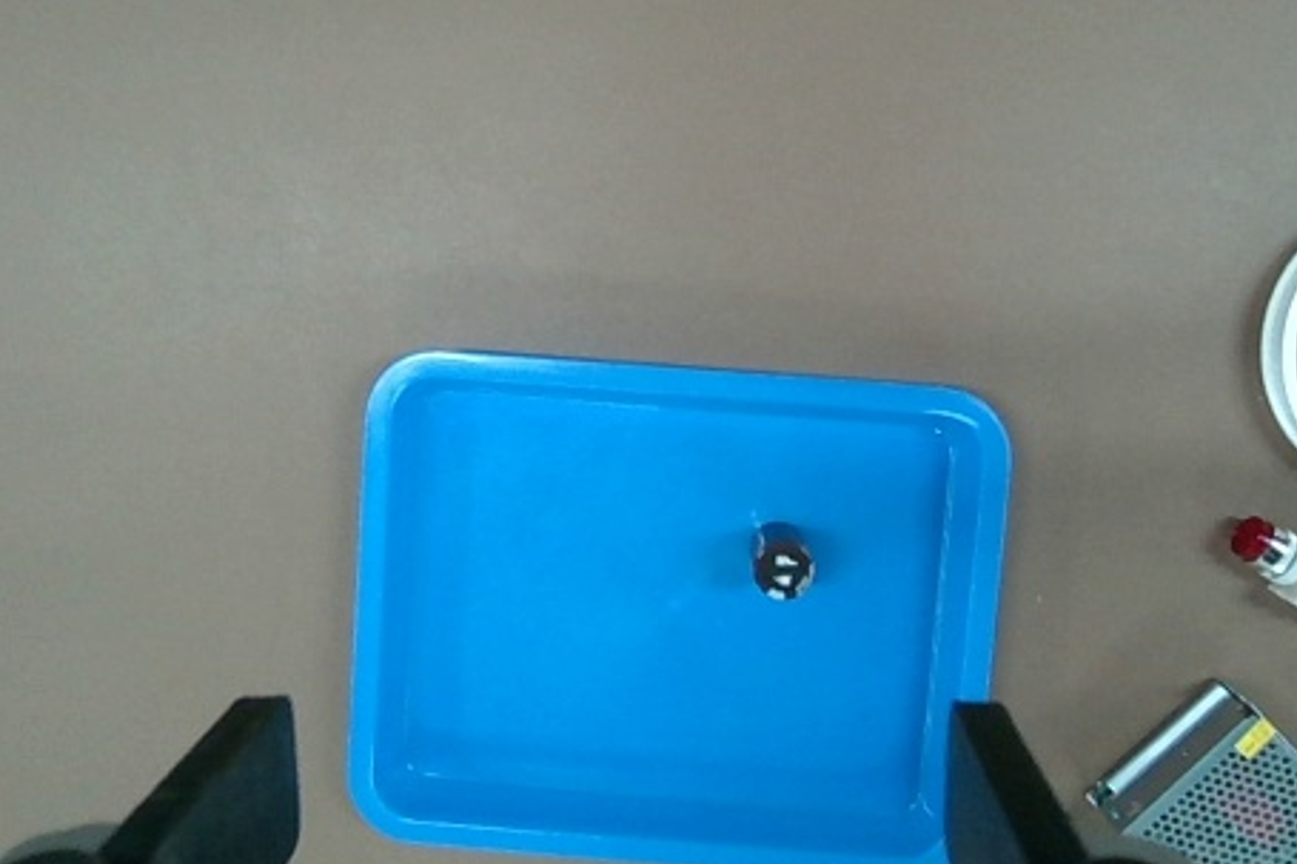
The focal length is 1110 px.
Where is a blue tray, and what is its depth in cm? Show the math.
Position in the image: (582, 682)
Opposite edges: (357, 592), (994, 640)
Span in pixels = √((994 - 357)² + (640 - 592)²) = 639 px
Actual span ≈ 33.0 cm
Depth = focal length × actual span / span in pixels = 1110 × 33.0 / 639 = 57.3 cm
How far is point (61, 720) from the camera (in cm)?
60.0
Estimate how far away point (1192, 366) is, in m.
0.588
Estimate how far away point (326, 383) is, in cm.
59.0
